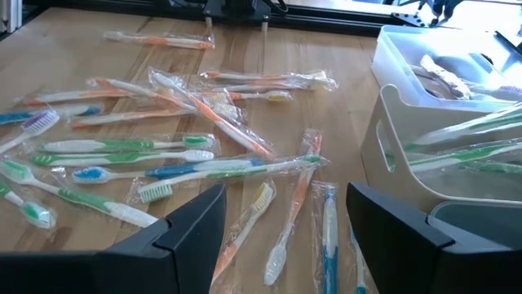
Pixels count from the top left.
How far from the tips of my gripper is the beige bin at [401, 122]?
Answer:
About 0.252 meters straight-line.
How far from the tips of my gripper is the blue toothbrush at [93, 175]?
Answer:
About 0.225 meters straight-line.
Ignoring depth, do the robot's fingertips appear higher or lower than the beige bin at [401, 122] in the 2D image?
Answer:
In the 2D image, the robot's fingertips appear lower than the beige bin at [401, 122].
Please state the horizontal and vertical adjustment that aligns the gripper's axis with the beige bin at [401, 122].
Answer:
Move 0.147 meters right and 0.025 meters down.
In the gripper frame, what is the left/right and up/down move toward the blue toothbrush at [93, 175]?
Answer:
Go 0.176 meters left and 0.057 meters down.
